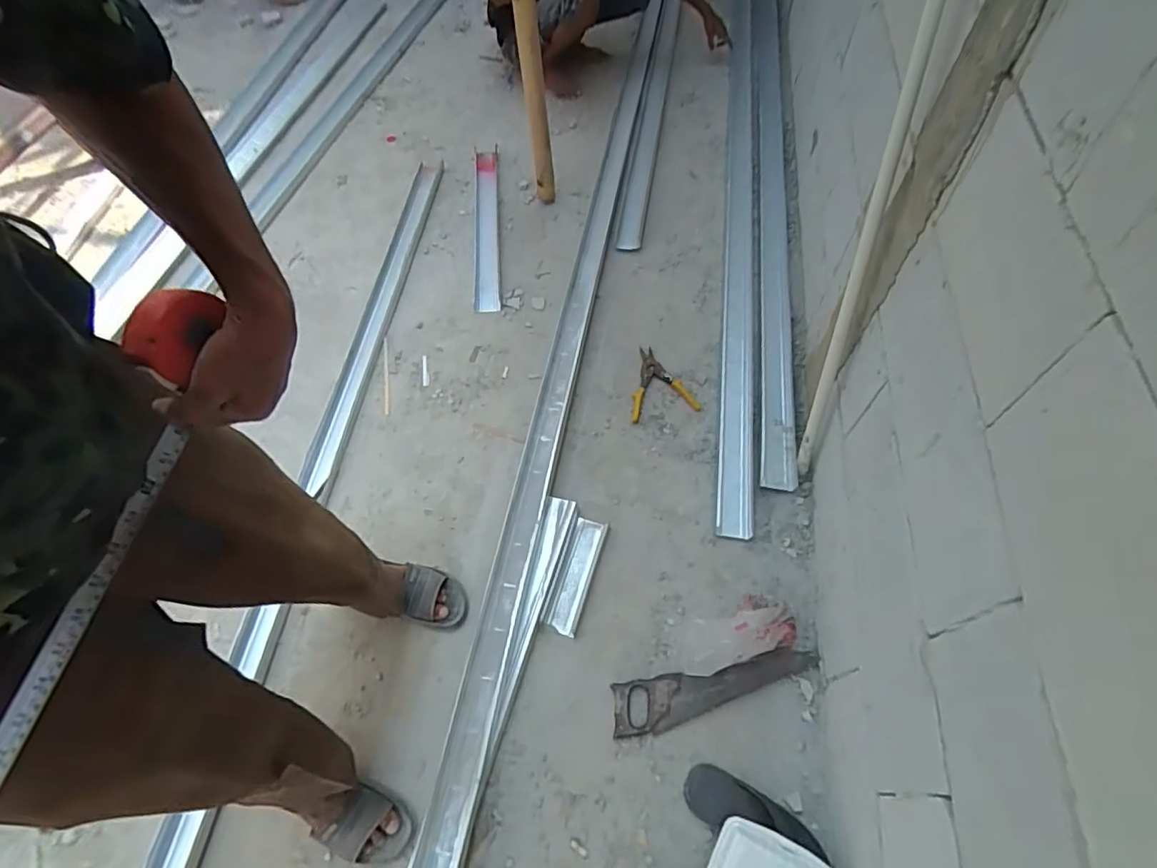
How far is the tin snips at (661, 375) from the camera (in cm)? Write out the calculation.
Opposite edges: (639, 347), (639, 421)
Physical span ≈ 19.2 cm
Span in the image = 421 − 347 = 74 px
Focal length ≈ 570 px
Distance = focal length × physical span / span in the image = 570 × 19.2 / 74 = 147.9 cm
